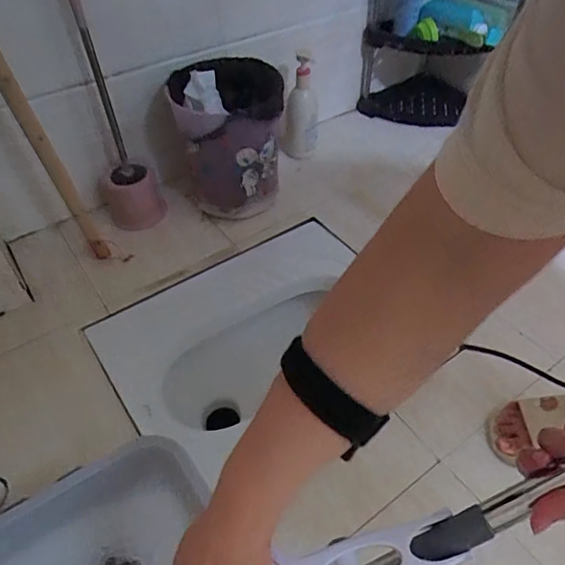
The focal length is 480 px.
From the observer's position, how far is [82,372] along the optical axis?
2.856ft

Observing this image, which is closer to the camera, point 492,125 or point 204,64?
point 492,125

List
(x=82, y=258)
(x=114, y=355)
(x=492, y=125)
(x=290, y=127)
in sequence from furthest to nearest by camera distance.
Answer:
(x=290, y=127) → (x=82, y=258) → (x=114, y=355) → (x=492, y=125)

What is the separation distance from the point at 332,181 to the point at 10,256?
2.504 ft

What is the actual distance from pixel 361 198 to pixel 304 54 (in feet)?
1.179

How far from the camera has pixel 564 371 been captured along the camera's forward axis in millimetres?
841

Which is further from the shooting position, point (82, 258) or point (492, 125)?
point (82, 258)

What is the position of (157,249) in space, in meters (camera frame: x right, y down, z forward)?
(-0.277, -0.073, 1.073)

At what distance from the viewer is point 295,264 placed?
103.7 cm

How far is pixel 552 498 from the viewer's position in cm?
30.9

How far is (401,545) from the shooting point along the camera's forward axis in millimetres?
332

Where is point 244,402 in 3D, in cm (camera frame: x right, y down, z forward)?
(-8.2, 25.9, 104.5)

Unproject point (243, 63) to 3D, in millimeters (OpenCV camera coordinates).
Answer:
(-83, -468, 1031)

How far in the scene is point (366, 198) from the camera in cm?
118.2

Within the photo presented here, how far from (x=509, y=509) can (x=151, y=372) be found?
0.752 m

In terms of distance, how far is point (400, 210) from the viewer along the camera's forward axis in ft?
0.871

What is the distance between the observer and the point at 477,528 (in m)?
0.340

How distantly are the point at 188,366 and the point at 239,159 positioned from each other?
0.440m

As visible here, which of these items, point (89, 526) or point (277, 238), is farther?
point (277, 238)

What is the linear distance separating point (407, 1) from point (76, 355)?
112.9 centimetres

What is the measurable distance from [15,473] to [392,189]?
0.972 metres

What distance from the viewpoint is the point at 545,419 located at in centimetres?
72.4

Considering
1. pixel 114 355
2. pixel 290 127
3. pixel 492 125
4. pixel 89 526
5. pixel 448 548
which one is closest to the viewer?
pixel 492 125
